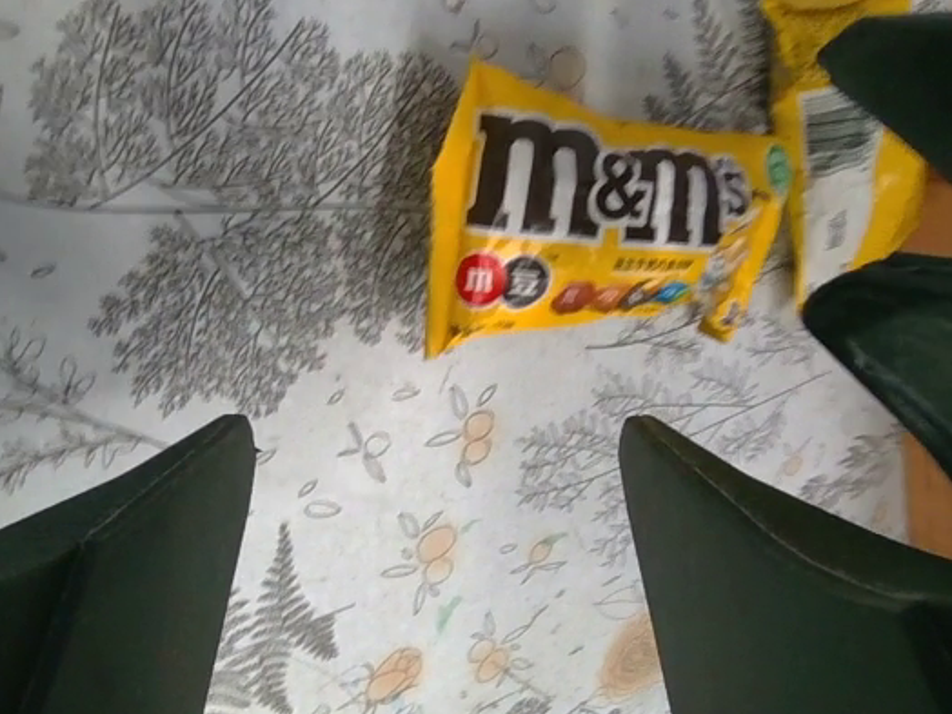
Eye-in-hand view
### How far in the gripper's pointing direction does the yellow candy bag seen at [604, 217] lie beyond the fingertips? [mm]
approx. 54 millimetres

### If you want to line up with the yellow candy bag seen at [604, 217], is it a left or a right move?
right

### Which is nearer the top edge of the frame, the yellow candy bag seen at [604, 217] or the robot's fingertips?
the yellow candy bag seen at [604, 217]

